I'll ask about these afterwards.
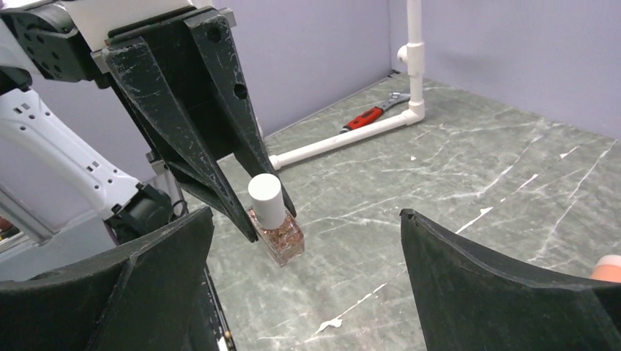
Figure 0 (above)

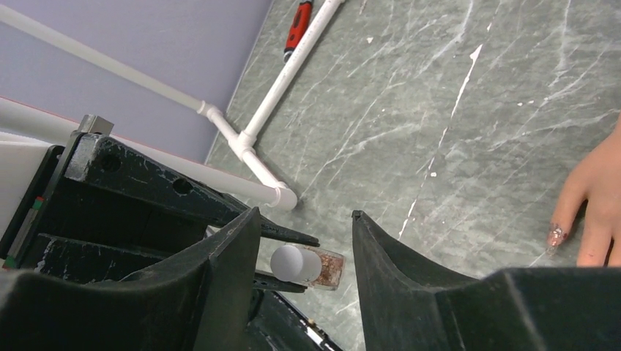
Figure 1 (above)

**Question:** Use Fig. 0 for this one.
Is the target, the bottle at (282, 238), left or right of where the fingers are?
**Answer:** Left

